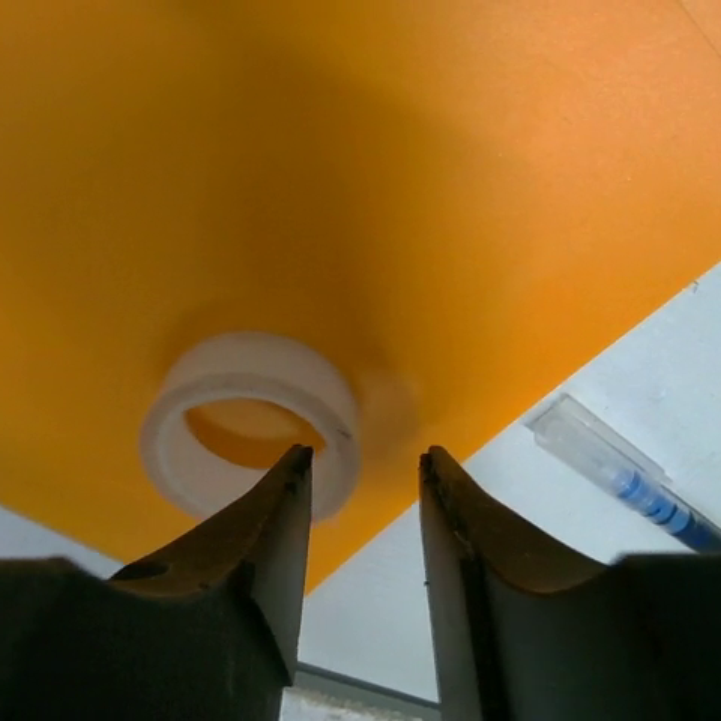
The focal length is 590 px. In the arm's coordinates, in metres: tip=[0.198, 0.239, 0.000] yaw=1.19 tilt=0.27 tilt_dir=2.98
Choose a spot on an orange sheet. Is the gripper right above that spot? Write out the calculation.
Orange sheet: at (448, 194)
Going straight down, the gripper lands at: (363, 452)
Error right in the image ≈ 0.018 m
Error up in the image ≈ 0.062 m
Image right, in the arm's axes = (cos(yaw), sin(yaw)) = (cos(1.19), sin(1.19)) = (0.372, 0.928)
Image up, in the arm's axes = (-sin(yaw), cos(yaw)) = (-0.928, 0.372)
Move = error right * image right + error up * image up = 0.018 * (0.372, 0.928) + 0.062 * (-0.928, 0.372) = (-0.051, 0.040) m
Target = tip + move = (0.198, 0.239) + (-0.051, 0.040) = (0.147, 0.279) m
Length of the move = sqrt((-0.051)^2 + 0.040^2) = 0.065 m
Lined up (within 0.02 m)? 0.065 >= 0.02, so no
